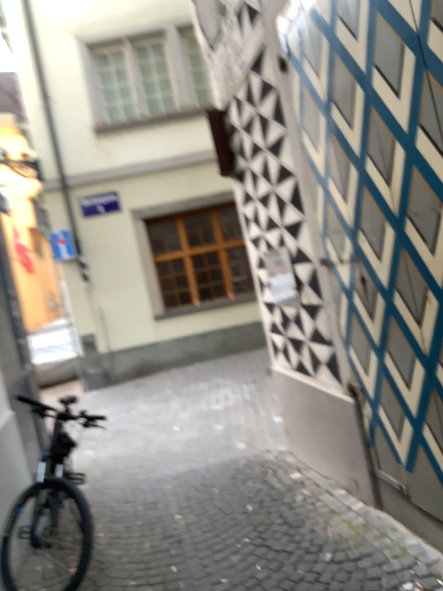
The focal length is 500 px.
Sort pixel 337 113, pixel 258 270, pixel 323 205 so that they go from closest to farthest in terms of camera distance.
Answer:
1. pixel 337 113
2. pixel 323 205
3. pixel 258 270

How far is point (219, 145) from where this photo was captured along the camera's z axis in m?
4.18

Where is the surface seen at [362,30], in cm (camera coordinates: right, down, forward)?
(55, -104, 197)

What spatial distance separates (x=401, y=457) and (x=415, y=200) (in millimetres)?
1278

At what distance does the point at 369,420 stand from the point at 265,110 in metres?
1.98

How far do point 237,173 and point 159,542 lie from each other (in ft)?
8.87

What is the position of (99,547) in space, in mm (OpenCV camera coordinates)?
(-786, 1616, 3184)

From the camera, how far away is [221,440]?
15.8 ft

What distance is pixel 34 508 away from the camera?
8.91 ft

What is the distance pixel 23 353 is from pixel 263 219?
2.72 m

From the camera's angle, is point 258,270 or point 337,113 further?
point 258,270

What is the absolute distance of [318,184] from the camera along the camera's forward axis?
2.67m

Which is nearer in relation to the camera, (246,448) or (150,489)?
(150,489)

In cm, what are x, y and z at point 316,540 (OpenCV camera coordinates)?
(51, 133, 269)

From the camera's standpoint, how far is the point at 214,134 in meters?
4.21

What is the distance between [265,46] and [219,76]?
3.16ft

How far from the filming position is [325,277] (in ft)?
9.43

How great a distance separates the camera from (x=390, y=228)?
6.96 feet

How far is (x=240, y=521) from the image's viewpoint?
314cm

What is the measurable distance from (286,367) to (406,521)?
57.9 inches

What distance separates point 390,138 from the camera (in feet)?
6.48

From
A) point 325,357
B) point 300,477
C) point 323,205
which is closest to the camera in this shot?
point 323,205

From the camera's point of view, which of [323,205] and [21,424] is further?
[21,424]
